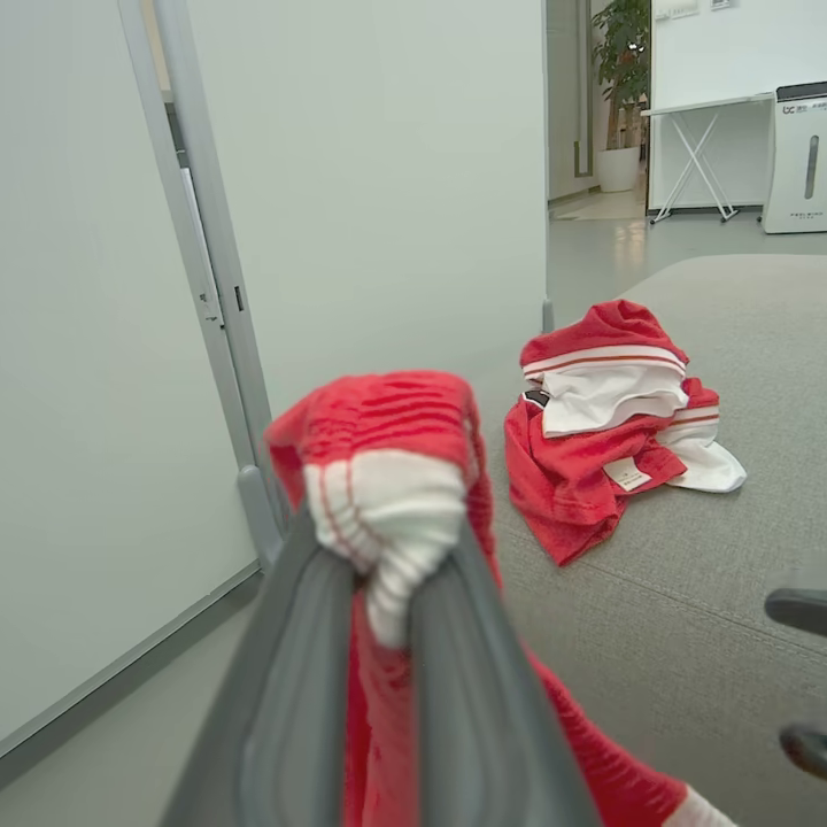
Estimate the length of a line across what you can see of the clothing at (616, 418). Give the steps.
Actual size ~ 18.1 cm
Endpoints: (507, 466), (700, 382)
Size in pixels = sqrt((700 - 507)**2 + (466 - 382)**2) = 210 px
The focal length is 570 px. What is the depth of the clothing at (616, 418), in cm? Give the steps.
Depth = focal length * actual size / size in pixels = 570 * 18.1 / 210 = 49.1 cm
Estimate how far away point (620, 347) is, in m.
0.477
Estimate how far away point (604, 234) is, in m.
3.472
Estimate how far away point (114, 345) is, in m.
0.674
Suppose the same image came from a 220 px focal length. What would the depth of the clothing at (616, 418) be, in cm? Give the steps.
Depth = focal length * actual size / size in pixels = 220 * 18.1 / 210 = 19.0 cm
